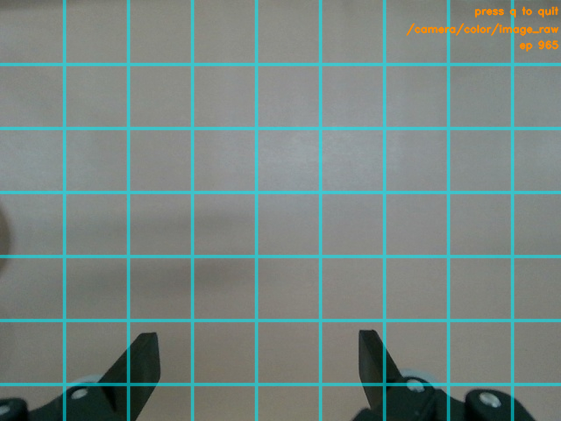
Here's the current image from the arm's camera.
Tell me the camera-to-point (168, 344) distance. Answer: The depth is 61.0 centimetres.
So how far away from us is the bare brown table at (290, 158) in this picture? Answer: Its depth is about 59.8 centimetres.
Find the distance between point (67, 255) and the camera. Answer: Depth: 58.7 centimetres.
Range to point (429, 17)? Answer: Maybe 59.3 centimetres.
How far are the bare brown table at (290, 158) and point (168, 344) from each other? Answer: 40.0 centimetres
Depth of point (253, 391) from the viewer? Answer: Somewhere near 62.7 centimetres.
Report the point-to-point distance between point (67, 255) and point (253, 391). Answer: Approximately 41.4 centimetres.
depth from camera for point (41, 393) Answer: 60.2 centimetres.
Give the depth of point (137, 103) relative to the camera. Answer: 57.5 centimetres, roughly.
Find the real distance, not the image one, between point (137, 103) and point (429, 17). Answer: Around 53.1 centimetres, point to point.
